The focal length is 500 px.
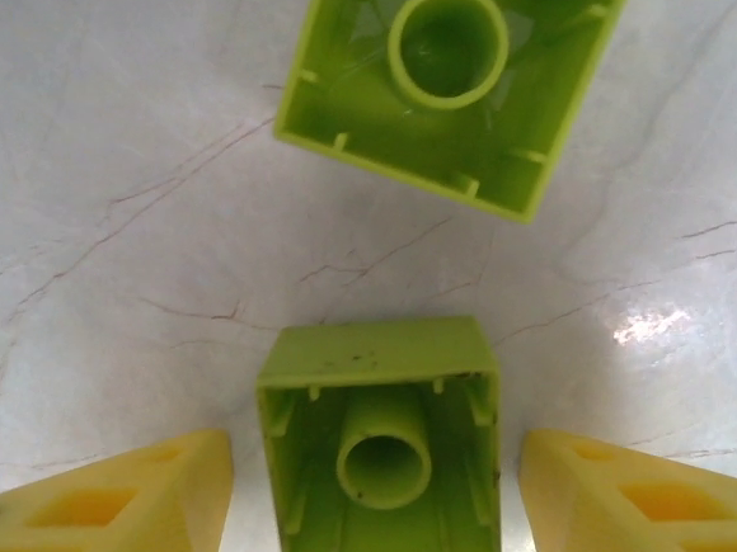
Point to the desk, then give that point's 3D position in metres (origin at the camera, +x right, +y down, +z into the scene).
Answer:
(123, 216), at (-0.041, -0.010, 0.082)

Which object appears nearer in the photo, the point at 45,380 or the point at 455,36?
the point at 455,36

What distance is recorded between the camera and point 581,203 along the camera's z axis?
79 mm

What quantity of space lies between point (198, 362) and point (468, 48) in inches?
2.68

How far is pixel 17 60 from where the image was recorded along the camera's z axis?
7.6cm

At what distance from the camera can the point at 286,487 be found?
7.3 cm

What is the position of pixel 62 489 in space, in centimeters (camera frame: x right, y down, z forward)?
(-4.2, 2.9, 6.9)

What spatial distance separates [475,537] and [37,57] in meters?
0.098

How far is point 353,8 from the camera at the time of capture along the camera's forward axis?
7.2 centimetres

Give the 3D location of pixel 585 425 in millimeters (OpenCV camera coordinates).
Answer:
(40, 27, 91)

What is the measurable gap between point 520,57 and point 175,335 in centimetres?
7.2

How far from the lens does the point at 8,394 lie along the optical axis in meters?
0.093

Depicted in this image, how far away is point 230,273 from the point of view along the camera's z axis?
8.5 centimetres

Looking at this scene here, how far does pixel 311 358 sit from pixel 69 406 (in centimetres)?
5.3

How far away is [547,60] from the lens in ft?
0.211

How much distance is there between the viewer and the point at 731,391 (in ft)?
0.289

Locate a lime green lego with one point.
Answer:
(379, 392)
